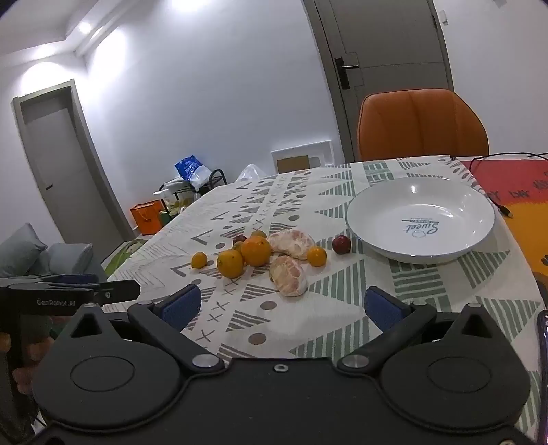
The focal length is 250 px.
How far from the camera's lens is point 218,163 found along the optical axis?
2107 mm

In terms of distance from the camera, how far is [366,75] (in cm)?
144.7

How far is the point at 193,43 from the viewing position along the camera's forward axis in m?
1.58

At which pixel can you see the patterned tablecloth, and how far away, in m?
(308,192), 0.524 m

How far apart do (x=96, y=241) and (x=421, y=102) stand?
3044 mm

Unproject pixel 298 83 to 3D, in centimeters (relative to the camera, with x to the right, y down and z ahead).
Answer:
(12.3, -100.2, 160.8)

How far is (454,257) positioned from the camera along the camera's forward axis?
0.740ft

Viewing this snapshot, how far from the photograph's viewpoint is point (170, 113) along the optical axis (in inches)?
77.29

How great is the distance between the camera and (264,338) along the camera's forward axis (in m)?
0.24

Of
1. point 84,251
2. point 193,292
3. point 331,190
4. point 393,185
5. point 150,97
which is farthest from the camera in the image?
point 150,97

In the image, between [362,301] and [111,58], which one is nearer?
[362,301]

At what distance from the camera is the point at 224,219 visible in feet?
1.70

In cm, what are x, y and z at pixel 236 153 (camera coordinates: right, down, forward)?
(-36.7, -59.0, 201.8)

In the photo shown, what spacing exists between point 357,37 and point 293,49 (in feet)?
1.48

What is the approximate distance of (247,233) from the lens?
438mm

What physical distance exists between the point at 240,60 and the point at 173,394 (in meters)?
2.03

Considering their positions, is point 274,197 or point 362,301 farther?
point 274,197

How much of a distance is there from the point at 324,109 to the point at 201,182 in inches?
43.96
